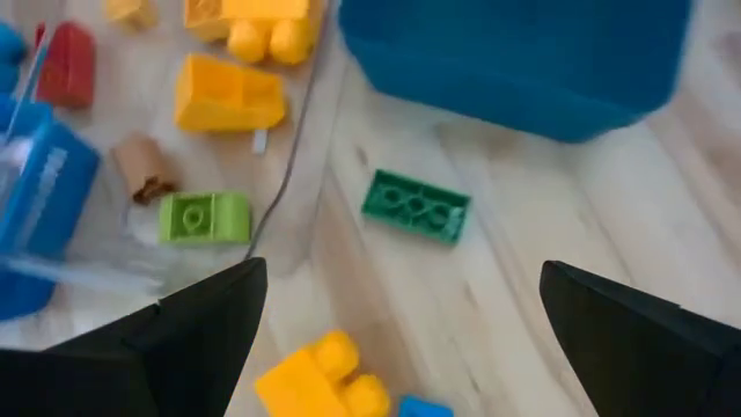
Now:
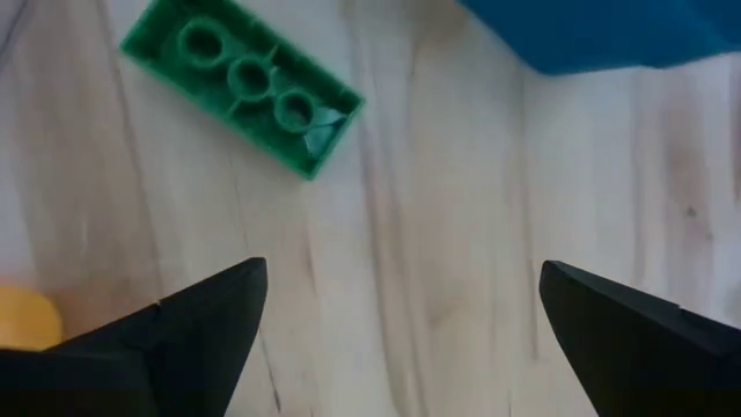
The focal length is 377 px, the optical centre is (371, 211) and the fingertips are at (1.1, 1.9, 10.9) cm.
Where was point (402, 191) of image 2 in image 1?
[511, 239]
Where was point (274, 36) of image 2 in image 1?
[420, 183]
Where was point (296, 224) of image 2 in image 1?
[456, 273]
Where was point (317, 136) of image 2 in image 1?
[453, 222]
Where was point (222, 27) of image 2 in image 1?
[397, 187]
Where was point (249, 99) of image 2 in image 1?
[416, 214]
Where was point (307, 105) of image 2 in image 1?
[444, 209]
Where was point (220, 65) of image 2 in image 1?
[401, 204]
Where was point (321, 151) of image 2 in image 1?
[457, 230]
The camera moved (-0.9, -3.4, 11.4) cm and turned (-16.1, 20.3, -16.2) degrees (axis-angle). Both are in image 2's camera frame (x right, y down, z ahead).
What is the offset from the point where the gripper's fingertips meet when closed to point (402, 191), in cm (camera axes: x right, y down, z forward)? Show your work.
In image 1: (511, 239)
Lens distortion: small
With the camera's turn undone = (511, 239) rotated by (16.1, -20.3, 16.2) degrees = (375, 152)
Disparity in y = 152 - 191 = -39 px
Pixels from centre = 152 - 211 = -59 px
Depth = (focal length * move down - pixels from centre * move ahead) / disparity = (377 * (-3.4) - (-59) * 11.4) / (-39) = (-1281.8 - (-672.6)) / (-39) = -609.2 / (-39) = 15.6 cm
Right of the camera = (x - centre x) * depth / focal length = (402 - 371) * 15.6 / 377 = 1.3 cm
Down from the camera = (y - centre y) * depth / focal length = (191 - 211) * 15.6 / 377 = -0.8 cm
Offset = (right, down, depth) - fingertips = (1.3, -0.8, 15.6) - (1.1, 1.9, 10.9) = (0.2, -2.7, 4.7) cm
Would closing now pinch that exact spot? no
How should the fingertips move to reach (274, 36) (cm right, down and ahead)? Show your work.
In image 1: (420, 183)
Lens distortion: small
With the camera's turn undone = (420, 183) rotated by (16.1, -20.3, 16.2) degrees = (307, 67)
Disparity in x = 307 - 274 = 33 px
Pixels from centre = 307 - 371 = -64 px
Depth = (focal length * move right - pixels from centre * move ahead) / disparity = (377 * (-0.9) - (-64) * 11.4) / 33 = (-339.3 - (-729.6)) / 33 = 390.3 / 33 = 11.8 cm
Right of the camera = (x - centre x) * depth / focal length = (274 - 371) * 11.8 / 377 = -3.0 cm
Down from the camera = (y - centre y) * depth / focal length = (36 - 211) * 11.8 / 377 = -5.5 cm
Offset = (right, down, depth) - fingertips = (-3.0, -5.5, 11.8) - (1.1, 1.9, 10.9) = (-4.1, -7.4, 0.9) cm
Would closing now pinch that exact spot? no
